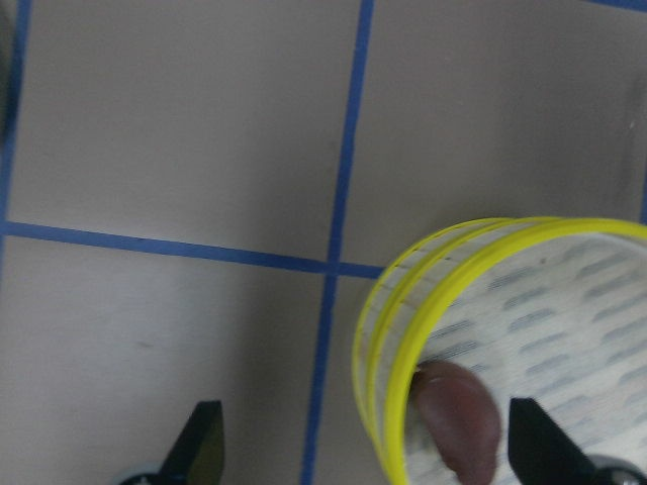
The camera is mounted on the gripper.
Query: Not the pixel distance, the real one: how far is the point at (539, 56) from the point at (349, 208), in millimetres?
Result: 192mm.
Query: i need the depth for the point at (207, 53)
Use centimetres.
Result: 34.4cm.
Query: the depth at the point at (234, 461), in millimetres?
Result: 354mm.
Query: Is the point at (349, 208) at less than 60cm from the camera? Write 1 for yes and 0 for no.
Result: 1
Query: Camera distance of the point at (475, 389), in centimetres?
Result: 24.7cm.
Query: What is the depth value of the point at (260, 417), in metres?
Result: 0.355m.
